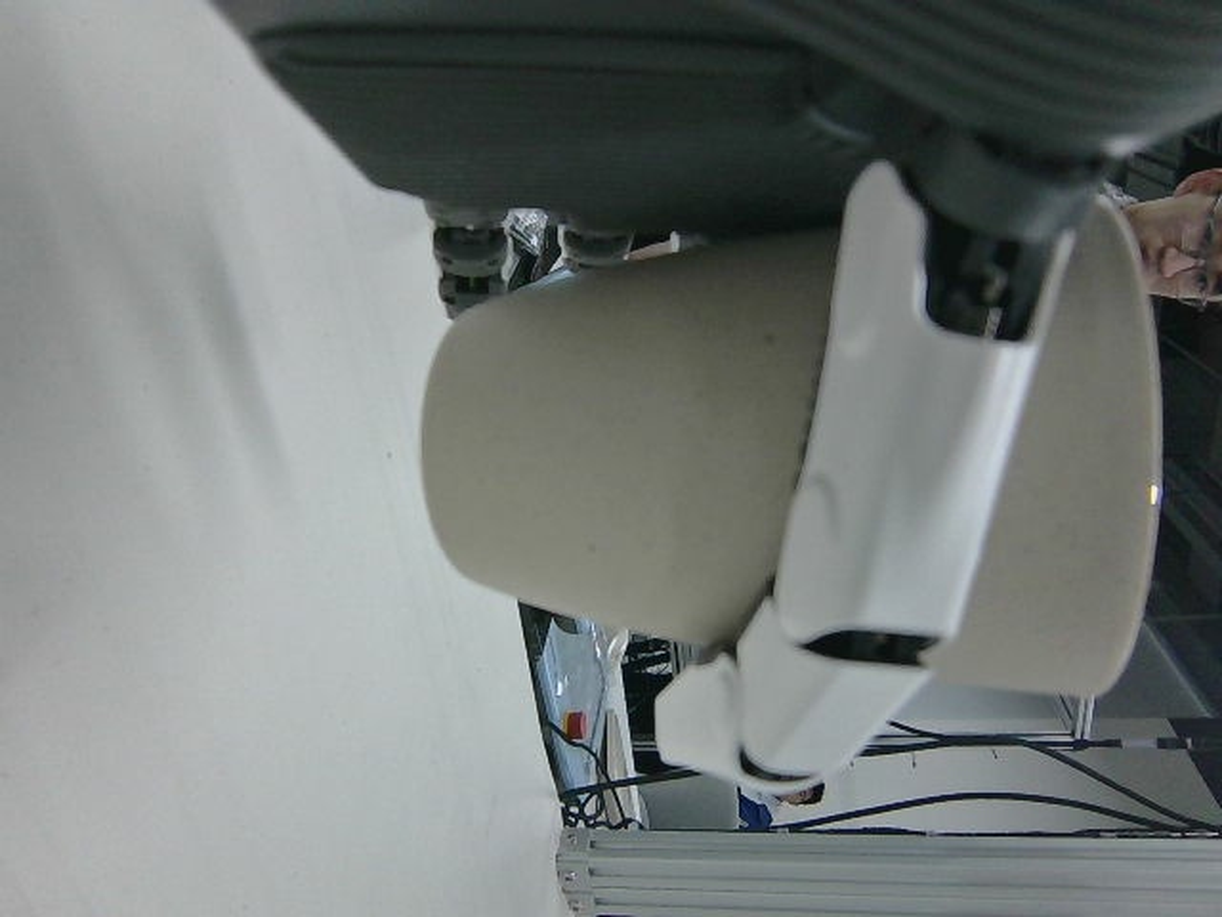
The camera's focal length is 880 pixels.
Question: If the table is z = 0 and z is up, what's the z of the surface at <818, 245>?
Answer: The surface at <818, 245> is 186 mm above the table.

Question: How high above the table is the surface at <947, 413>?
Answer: The surface at <947, 413> is 195 mm above the table.

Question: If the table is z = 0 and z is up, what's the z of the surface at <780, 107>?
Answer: Measured up from the table, the surface at <780, 107> is at 181 mm.

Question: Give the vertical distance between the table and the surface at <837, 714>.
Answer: Relative to the table, the height of the surface at <837, 714> is 186 mm.

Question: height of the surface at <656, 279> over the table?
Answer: Measured up from the table, the surface at <656, 279> is at 166 mm.

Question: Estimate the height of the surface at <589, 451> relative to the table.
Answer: Relative to the table, the height of the surface at <589, 451> is 157 mm.

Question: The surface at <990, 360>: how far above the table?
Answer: The surface at <990, 360> is 198 mm above the table.

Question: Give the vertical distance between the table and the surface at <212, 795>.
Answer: Measured up from the table, the surface at <212, 795> is at 0 mm.

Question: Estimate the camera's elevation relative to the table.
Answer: The lens's height over the table is 180 mm.

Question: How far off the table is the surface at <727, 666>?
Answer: Relative to the table, the height of the surface at <727, 666> is 174 mm.

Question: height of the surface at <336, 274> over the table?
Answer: The surface at <336, 274> is 0 mm above the table.

